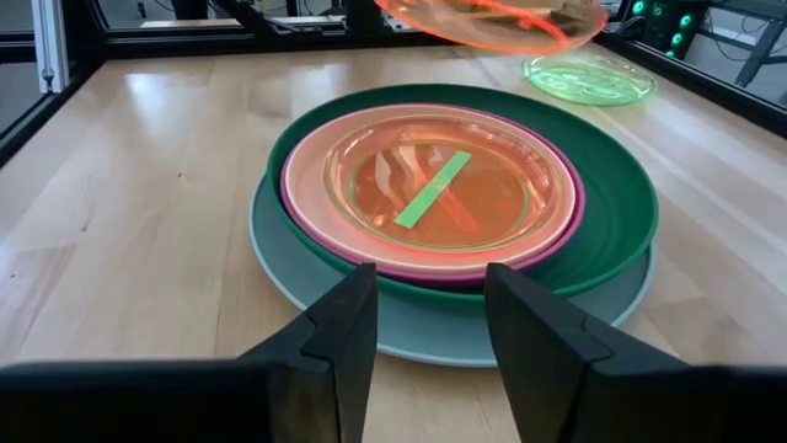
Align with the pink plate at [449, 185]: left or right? right
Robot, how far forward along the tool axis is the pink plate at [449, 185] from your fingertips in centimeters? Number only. 17.1
